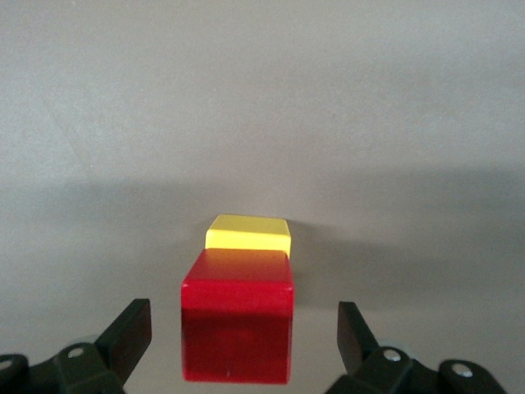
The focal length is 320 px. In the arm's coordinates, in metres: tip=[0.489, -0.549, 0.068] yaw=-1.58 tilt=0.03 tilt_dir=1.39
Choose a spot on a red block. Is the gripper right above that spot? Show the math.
Red block: at (238, 315)
Where the gripper would land: (245, 320)
Error right in the picture ≈ -0.001 m
Error up in the picture ≈ 0.012 m
Picture right, in the arm's axes = (cos(yaw), sin(yaw)) = (cos(-1.58), sin(-1.58)) = (-0.009, -1.000)
Picture up, in the arm's axes = (-sin(yaw), cos(yaw)) = (1.000, -0.009)
Move = error right × picture right + error up × picture up = -0.001 × (-0.009, -1.000) + 0.012 × (1.000, -0.009) = (0.012, 0.001) m
Target = tip + move = (0.489, -0.549) + (0.012, 0.001) = (0.501, -0.548) m
Distance to move = √(0.012² + 0.001²) = 0.012 m
Lined up (within 0.02 m)? 0.012 < 0.02, so yes
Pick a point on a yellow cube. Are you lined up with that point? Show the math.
Yellow cube: at (248, 232)
Where the gripper would land: (245, 320)
Error right in the picture ≈ 0.001 m
Error up in the picture ≈ 0.041 m
Picture right, in the arm's axes = (cos(yaw), sin(yaw)) = (cos(-1.58), sin(-1.58)) = (-0.009, -1.000)
Picture up, in the arm's axes = (-sin(yaw), cos(yaw)) = (1.000, -0.009)
Move = error right × picture right + error up × picture up = 0.001 × (-0.009, -1.000) + 0.041 × (1.000, -0.009) = (0.041, -0.001) m
Target = tip + move = (0.489, -0.549) + (0.041, -0.001) = (0.530, -0.550) m
Distance to move = √(0.041² + (-0.001)²) = 0.041 m
Lined up (within 0.02 m)? 0.041 ≥ 0.02, so no
